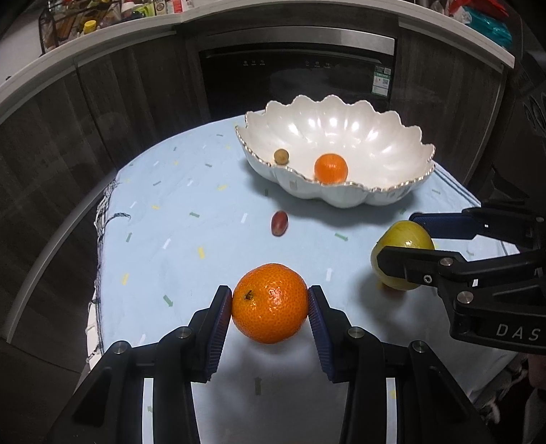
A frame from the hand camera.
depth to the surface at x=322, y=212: 0.26 meters.
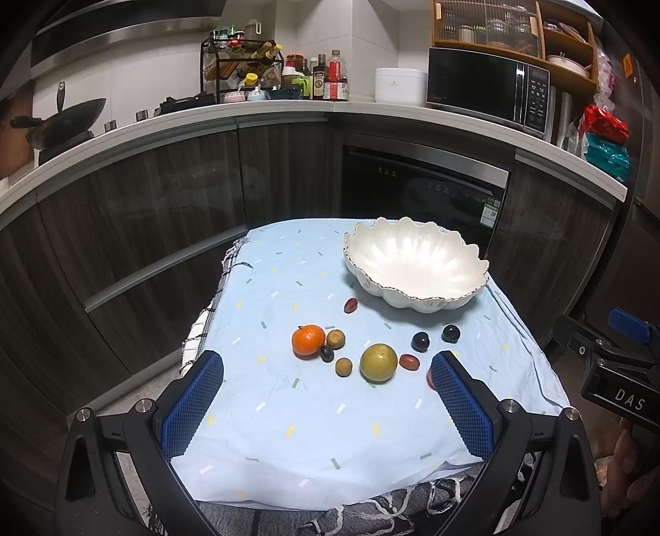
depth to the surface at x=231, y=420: 0.25 meters.
